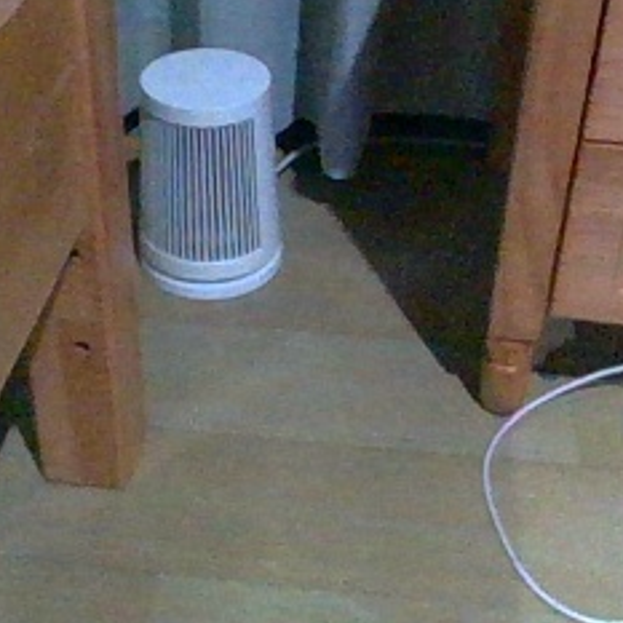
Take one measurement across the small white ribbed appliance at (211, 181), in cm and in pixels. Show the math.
Real span ~ 21.8 cm
Edge pixels: (211, 49), (211, 298)
Span in the image = 298 - 49 = 249 px
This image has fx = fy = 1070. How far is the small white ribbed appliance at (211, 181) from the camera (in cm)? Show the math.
Distance from the camera = focal length * real span / span in the image = 1070 * 21.8 / 249 = 93.7 cm
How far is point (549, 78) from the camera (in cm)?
66.2
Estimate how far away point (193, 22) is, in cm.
100.6
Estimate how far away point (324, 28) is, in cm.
101.6
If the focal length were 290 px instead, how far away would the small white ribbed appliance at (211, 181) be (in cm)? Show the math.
Distance from the camera = focal length * real span / span in the image = 290 * 21.8 / 249 = 25.4 cm
